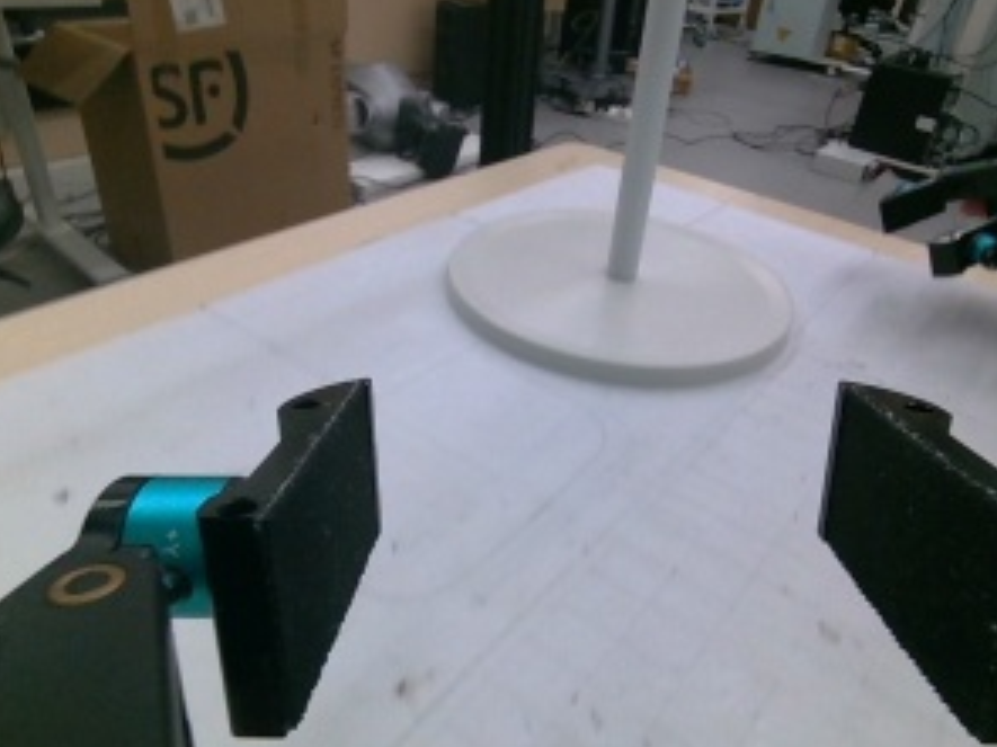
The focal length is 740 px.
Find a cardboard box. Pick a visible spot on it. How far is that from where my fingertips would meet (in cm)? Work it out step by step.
Where the fingertips would meet: at (593, 444), depth ~ 11.4 cm
Cardboard box: at (201, 82), depth ~ 148.4 cm
Forward = object depth - fingertip depth = 148.4 - 11.4 = 137.0 cm
Right of the fingertips ~ -68.2 cm
Down from the fingertips ~ -64.5 cm
Distance = sqrt(forward**2 + right**2 + down**2) = sqrt(137.0**2 + (-68.2)**2 + (-64.5)**2) = 166.1 cm
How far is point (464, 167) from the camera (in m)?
2.522
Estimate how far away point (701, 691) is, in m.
0.231
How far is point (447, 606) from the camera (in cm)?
24.8
